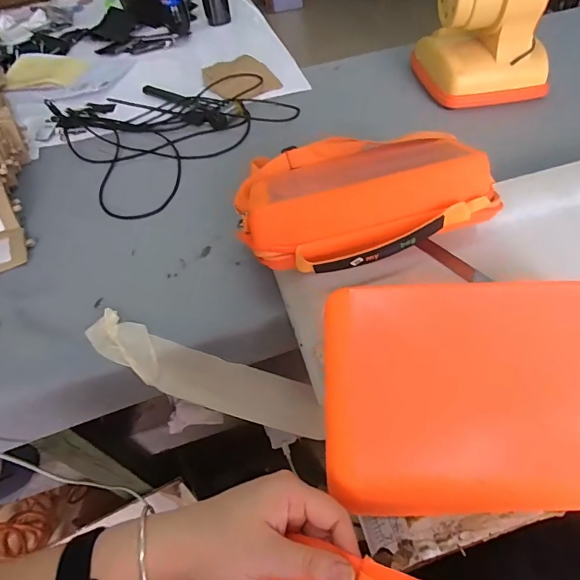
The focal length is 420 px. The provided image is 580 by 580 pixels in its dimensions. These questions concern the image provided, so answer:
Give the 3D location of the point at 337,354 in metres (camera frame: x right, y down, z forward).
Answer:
(0.041, 0.054, 0.360)

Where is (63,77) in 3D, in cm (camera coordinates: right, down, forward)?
(-49.3, -46.4, 92.2)

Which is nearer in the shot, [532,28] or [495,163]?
[532,28]

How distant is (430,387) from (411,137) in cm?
32.1

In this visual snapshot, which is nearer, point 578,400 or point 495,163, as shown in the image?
point 578,400

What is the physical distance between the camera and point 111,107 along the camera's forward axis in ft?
2.785

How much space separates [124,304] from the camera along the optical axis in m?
0.517

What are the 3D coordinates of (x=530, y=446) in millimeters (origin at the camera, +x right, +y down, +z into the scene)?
(192, 123, 337)

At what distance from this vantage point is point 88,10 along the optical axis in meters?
1.236

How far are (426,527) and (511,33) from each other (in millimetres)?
729

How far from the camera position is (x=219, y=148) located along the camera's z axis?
2.351 ft

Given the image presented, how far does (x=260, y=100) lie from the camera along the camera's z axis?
799 mm

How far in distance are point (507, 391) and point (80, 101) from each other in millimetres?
906

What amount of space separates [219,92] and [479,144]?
511 mm

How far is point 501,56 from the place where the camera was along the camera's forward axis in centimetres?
68.3

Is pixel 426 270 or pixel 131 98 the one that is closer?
pixel 426 270

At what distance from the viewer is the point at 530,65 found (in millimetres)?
695

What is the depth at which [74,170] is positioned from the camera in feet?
2.366

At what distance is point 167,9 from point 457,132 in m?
0.781

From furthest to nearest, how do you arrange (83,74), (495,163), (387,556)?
(83,74) → (495,163) → (387,556)

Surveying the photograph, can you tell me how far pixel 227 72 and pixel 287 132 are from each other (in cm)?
24.9

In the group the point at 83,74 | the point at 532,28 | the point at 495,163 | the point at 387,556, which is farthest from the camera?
the point at 83,74

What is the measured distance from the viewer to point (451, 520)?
12.45 inches
